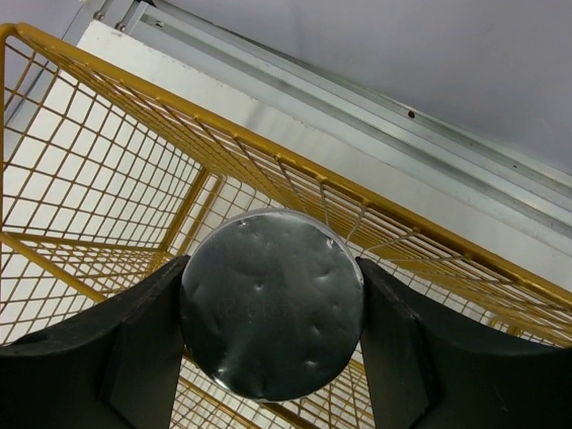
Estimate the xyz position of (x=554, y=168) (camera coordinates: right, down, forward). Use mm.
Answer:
(231, -40, 348)

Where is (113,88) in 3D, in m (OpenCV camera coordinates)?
(-0.060, -0.044, 0.136)

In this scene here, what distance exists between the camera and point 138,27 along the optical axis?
40.0 centimetres

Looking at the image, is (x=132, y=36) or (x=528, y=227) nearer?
(x=528, y=227)

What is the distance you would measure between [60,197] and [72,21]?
18.9 centimetres

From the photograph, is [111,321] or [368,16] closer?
[111,321]

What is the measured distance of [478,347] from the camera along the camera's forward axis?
0.221ft

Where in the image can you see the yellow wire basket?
[103, 202]

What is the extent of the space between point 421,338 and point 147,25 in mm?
422

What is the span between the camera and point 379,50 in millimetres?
315

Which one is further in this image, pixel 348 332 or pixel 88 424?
pixel 348 332

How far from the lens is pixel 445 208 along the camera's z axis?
32.9 centimetres

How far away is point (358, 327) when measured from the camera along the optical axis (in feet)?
0.38

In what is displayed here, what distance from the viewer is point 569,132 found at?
11.68 inches

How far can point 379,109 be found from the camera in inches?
14.52

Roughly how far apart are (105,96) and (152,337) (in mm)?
122

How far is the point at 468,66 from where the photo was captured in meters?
0.28

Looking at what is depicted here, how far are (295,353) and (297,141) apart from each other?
25.9 centimetres
